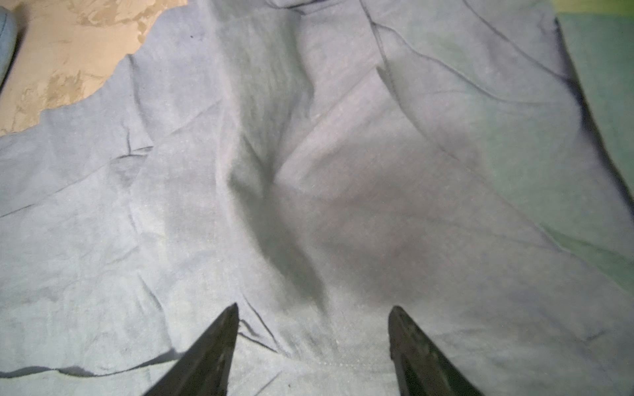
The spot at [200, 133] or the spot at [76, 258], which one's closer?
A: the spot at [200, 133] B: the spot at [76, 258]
A
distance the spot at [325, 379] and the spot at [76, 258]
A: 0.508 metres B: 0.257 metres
B
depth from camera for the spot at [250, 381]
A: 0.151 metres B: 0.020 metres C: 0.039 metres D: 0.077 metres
A
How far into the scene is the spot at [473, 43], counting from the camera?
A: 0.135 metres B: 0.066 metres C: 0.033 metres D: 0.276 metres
A
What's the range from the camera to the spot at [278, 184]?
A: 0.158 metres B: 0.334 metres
A
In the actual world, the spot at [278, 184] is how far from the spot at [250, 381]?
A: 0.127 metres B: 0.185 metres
A
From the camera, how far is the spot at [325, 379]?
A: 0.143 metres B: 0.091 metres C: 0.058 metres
A
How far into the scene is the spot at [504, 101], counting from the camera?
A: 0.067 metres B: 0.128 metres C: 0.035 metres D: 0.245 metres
B
